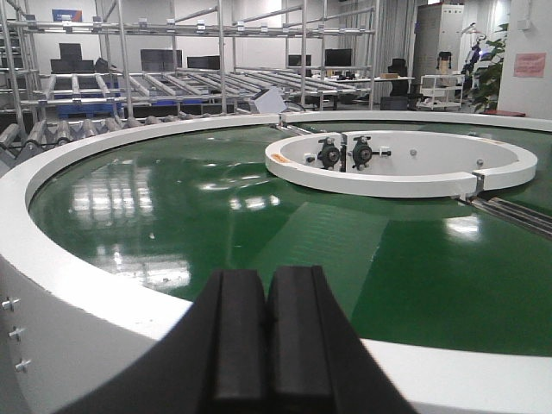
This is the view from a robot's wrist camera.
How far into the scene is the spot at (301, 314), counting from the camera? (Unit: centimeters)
approximately 9.7 cm
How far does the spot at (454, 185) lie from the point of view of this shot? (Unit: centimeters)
approximately 78.9 cm
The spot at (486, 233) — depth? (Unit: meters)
approximately 0.640 m
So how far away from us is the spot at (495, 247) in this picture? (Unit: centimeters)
approximately 59.0 cm
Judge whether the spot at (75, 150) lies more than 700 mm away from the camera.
yes
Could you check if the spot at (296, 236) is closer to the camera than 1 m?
yes
